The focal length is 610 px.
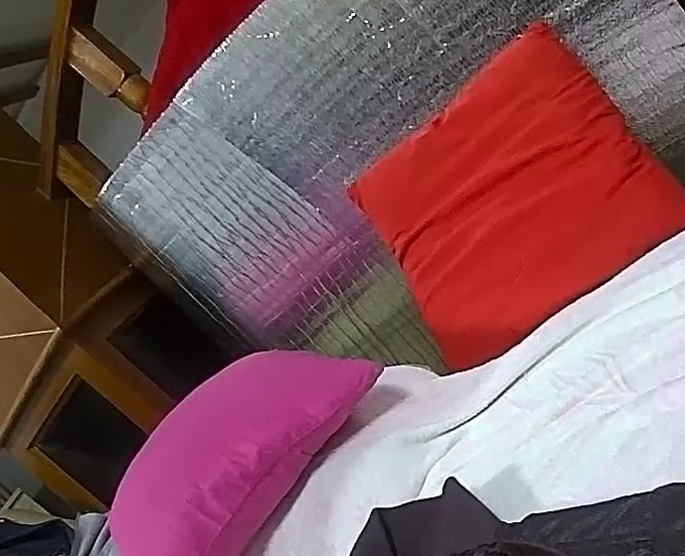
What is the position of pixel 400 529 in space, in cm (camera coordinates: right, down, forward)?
(4.9, 21.7, 49.5)

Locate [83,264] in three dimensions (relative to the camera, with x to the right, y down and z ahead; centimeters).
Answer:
(-50.6, -5.2, 113.5)

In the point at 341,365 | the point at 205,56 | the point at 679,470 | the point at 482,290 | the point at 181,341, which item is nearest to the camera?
the point at 679,470

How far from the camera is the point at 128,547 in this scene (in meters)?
0.652

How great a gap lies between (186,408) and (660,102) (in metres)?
0.818

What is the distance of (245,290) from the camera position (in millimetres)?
1144

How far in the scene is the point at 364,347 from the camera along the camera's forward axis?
3.807 ft

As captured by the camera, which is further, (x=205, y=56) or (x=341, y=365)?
(x=205, y=56)

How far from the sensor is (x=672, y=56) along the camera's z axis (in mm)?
779

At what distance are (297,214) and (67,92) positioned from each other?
22.05 inches

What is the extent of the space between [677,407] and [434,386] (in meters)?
0.360

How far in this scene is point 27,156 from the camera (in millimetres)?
1211

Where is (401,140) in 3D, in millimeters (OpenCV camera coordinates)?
(88, -222, 954)

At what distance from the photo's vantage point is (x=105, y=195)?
1092mm

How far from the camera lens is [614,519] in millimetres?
334

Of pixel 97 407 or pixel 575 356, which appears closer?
pixel 575 356

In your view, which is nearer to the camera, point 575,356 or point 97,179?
point 575,356

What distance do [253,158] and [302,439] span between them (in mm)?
549

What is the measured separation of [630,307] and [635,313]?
0.016 metres

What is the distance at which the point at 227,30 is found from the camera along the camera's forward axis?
0.950m

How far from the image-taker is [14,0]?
108.39 inches

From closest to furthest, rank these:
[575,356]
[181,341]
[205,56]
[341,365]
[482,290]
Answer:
1. [575,356]
2. [341,365]
3. [482,290]
4. [205,56]
5. [181,341]

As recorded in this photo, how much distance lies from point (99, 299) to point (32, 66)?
127.23 inches
